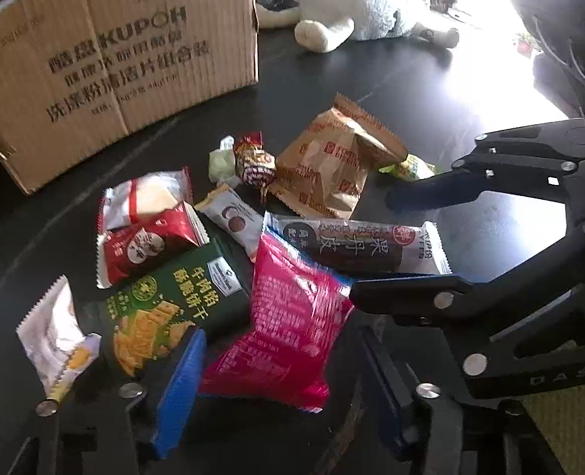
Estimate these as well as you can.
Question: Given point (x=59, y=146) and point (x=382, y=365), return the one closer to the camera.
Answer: point (x=382, y=365)

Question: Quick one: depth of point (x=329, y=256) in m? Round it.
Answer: 0.16 m

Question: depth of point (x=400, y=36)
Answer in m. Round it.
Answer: 0.39 m

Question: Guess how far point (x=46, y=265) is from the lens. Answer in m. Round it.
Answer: 0.15 m

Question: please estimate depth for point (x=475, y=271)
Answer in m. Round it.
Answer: 0.17 m

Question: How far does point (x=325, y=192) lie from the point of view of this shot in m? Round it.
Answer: 0.17 m

